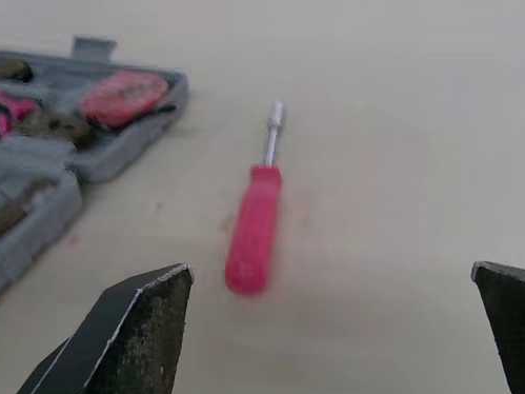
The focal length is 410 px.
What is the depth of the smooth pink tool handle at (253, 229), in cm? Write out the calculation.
Real size ≈ 2.1 cm
Edges: (235, 226), (275, 233)
Apparent size = √((275 - 235)² + (233 - 226)²) = 41 px
Depth = focal length × real size / apparent size = 410 × 2.1 / 41 = 21.0 cm
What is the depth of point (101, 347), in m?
0.06
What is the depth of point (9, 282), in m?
0.20
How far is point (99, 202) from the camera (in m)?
0.24
